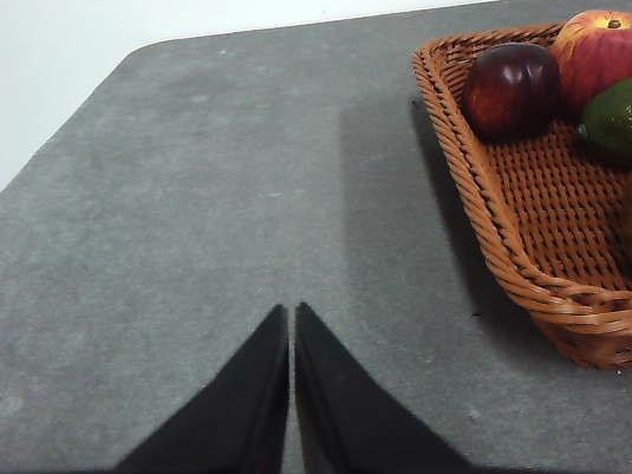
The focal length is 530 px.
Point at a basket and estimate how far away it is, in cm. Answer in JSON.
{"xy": [496, 203], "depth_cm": 24.3}
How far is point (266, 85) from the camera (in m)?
0.550
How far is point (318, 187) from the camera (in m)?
0.378
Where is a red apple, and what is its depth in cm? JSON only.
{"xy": [605, 51], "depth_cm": 33.6}
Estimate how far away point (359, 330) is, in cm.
26.6
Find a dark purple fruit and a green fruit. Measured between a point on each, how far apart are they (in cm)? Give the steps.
Dark purple fruit: at (510, 86), depth ≈ 34.0 cm
Green fruit: at (629, 118), depth ≈ 30.4 cm
Difference in the image plane ≈ 5.7 cm
Depth difference = 34.0 - 30.4 = 3.6 cm
Total distance = √(difference in the image plane² + depth difference²) = √(5.7² + 3.6²) = 6.7 cm
